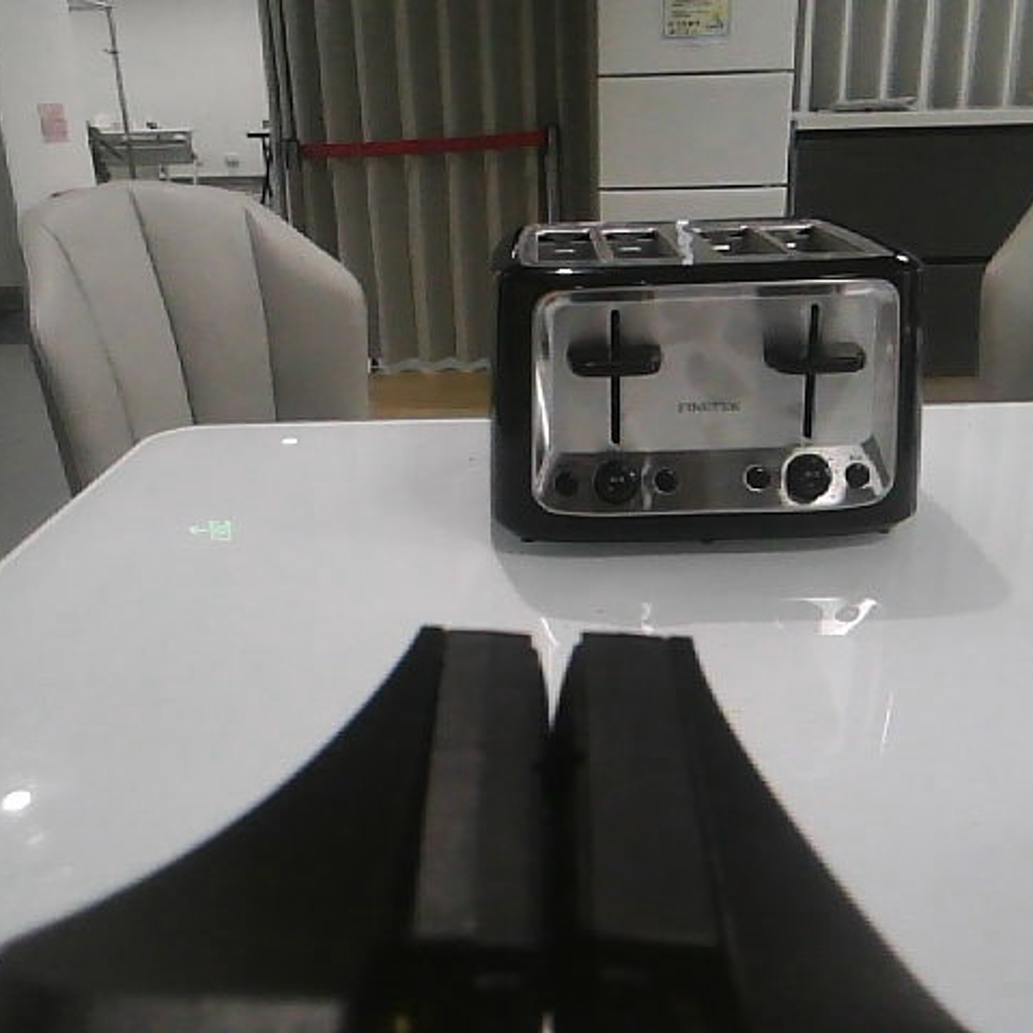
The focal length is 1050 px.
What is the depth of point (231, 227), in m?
1.578
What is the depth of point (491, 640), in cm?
11.3
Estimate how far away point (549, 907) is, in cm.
7.7
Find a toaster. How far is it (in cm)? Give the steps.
Pixel: (706, 386)
Edge pixels: (493, 380), (917, 380)
Size in pixels = 917 - 493 = 424 px
Actual size ≈ 25.0 cm
Distance = focal length × actual size / size in pixels = 1050 × 25.0 / 424 = 61.9 cm
